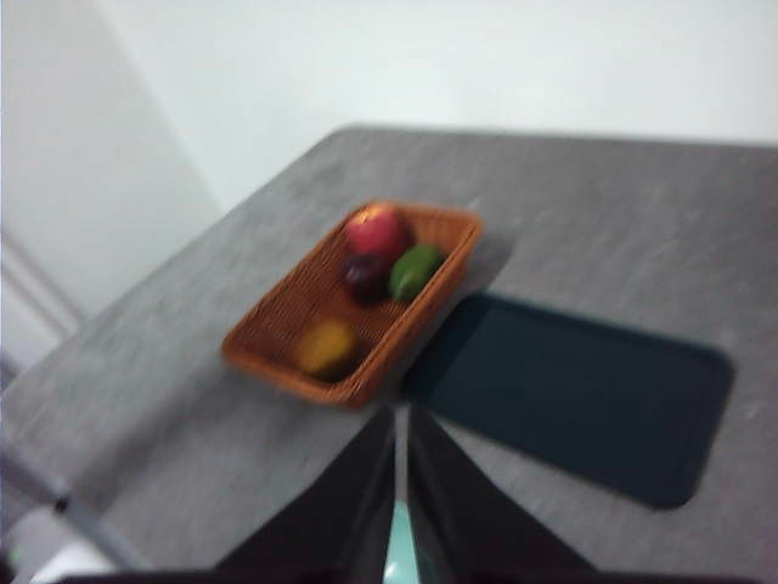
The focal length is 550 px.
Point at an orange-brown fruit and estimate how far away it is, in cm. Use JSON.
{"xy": [326, 347], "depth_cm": 54.8}
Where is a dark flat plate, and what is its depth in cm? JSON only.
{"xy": [571, 394], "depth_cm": 49.1}
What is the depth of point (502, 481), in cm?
45.2
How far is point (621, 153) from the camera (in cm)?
75.3
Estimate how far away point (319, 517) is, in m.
0.08
